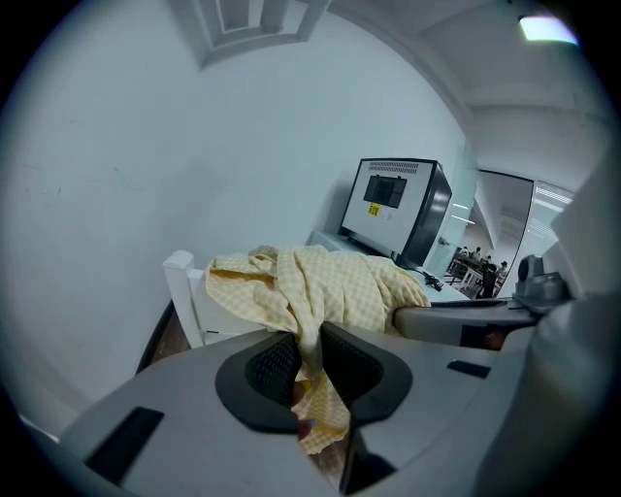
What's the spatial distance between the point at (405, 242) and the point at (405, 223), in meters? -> They're about 0.076 m apart.
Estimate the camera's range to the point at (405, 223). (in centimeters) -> Depth: 53.0 cm.
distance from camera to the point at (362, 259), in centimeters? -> Estimated at 13.5 cm.
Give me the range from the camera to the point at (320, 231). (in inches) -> 37.3 in from the camera.
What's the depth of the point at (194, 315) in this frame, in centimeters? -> 15.2 cm, roughly.
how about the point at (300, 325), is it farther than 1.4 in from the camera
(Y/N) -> Y
